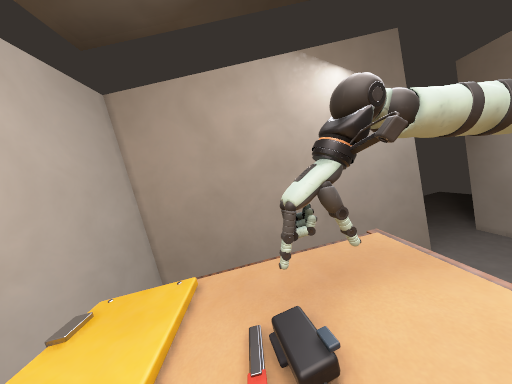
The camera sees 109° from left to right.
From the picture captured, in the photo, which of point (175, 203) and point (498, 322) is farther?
point (175, 203)

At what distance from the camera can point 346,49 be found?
1.430 meters

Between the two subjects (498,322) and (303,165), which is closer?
(498,322)

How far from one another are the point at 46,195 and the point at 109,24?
1.328 metres

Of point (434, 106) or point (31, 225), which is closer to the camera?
point (434, 106)

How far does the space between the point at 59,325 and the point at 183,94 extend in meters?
1.481

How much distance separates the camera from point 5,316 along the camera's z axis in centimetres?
61.5

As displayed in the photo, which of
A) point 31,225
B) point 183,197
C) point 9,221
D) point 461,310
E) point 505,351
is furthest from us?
point 183,197

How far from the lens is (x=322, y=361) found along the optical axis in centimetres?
25.4

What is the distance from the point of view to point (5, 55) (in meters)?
0.805

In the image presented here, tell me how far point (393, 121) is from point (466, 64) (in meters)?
2.386

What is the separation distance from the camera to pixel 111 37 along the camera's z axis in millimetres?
1419

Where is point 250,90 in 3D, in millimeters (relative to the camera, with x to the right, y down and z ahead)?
(-43, -795, 1421)

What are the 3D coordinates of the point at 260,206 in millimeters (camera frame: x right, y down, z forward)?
(37, 121, 1509)

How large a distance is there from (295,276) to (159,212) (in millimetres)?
1312

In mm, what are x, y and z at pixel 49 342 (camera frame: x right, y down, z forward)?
(-487, 355, 428)

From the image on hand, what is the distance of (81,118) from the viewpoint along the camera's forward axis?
3.694 ft

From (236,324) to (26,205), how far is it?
99.6cm

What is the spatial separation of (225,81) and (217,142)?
1.539ft

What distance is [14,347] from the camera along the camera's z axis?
0.618 metres

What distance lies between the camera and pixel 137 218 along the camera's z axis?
4.651 ft

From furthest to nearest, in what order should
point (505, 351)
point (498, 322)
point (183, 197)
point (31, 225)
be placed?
1. point (183, 197)
2. point (31, 225)
3. point (498, 322)
4. point (505, 351)

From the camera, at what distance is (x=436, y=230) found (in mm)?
1946
